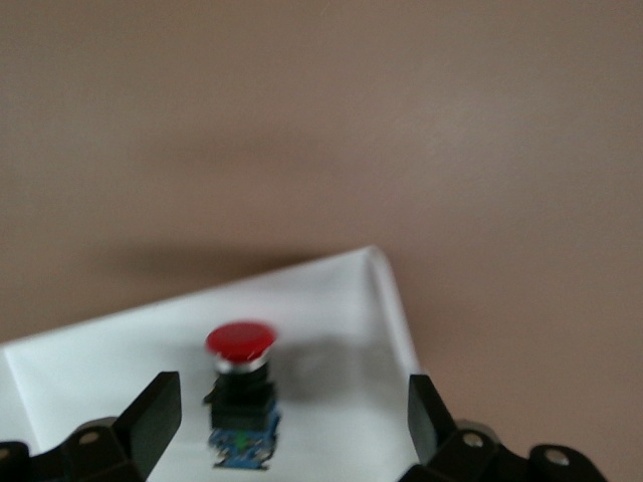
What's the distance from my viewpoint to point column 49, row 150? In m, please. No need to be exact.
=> 0.39 metres
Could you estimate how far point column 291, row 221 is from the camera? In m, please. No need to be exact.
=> 0.37 metres
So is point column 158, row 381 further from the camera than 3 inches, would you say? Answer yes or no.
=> yes
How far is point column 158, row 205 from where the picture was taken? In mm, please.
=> 385 millimetres
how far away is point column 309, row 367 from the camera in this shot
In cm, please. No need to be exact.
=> 25 centimetres
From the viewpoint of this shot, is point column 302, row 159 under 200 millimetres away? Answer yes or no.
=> no
